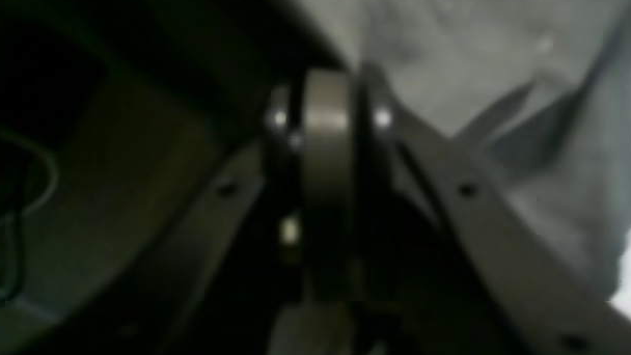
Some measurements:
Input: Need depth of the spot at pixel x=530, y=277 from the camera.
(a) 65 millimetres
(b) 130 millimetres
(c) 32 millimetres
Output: (a)
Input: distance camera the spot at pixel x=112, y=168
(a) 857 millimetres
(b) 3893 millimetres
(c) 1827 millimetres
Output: (a)
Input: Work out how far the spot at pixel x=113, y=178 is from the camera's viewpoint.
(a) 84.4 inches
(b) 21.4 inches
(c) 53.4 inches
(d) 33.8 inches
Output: (d)
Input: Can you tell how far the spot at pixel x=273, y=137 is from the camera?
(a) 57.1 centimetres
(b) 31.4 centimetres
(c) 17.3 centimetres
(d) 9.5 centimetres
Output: (d)
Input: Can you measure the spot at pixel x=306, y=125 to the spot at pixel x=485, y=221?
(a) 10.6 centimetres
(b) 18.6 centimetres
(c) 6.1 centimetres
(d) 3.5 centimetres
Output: (d)
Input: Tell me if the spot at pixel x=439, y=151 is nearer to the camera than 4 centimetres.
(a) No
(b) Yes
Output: (a)
